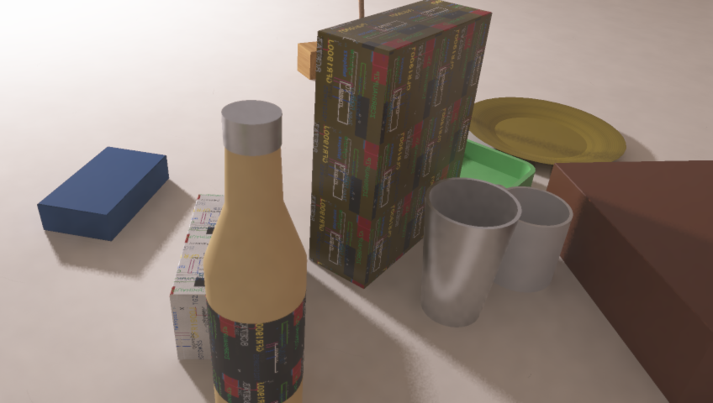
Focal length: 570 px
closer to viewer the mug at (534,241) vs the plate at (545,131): mug
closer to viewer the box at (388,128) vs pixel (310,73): box at (388,128)
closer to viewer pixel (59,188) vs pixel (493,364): pixel (493,364)
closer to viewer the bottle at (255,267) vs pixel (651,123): bottle at (255,267)
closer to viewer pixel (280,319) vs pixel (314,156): pixel (280,319)
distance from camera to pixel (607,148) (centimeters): 79.5
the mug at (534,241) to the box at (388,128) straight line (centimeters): 17.2
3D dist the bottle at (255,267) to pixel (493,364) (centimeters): 24.6
